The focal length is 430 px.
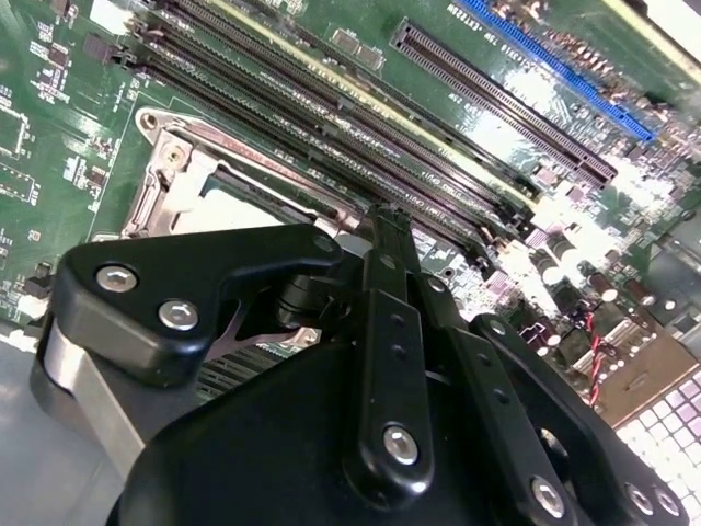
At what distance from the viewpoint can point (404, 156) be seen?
15.2 cm

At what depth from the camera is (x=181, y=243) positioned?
0.290 feet

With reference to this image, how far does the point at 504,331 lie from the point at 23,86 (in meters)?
0.171

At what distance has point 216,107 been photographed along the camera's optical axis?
0.144m

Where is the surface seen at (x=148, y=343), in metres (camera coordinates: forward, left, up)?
(0.067, 0.031, -0.013)

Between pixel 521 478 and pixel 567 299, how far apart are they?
129mm

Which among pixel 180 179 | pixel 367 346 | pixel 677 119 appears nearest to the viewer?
pixel 367 346

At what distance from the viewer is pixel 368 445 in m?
0.061

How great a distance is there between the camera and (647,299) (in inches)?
6.78

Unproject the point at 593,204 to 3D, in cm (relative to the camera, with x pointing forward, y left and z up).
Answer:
(16.4, -9.3, 2.2)

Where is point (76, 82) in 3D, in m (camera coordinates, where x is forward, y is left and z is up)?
(0.143, 0.091, 0.059)

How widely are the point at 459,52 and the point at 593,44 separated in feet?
0.166

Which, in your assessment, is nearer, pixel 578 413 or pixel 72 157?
pixel 578 413

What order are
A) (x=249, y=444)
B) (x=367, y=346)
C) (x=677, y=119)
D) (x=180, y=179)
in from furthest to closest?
1. (x=180, y=179)
2. (x=677, y=119)
3. (x=367, y=346)
4. (x=249, y=444)

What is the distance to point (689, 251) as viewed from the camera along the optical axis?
160mm

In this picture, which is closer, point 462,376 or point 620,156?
point 462,376

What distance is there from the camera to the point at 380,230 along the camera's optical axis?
0.462ft

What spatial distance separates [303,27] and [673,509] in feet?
0.493

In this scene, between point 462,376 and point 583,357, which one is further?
point 583,357

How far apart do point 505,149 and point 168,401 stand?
13.4 centimetres

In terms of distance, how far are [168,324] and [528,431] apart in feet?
0.215

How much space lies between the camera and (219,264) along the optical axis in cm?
8.8

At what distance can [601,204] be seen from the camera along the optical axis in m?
0.164
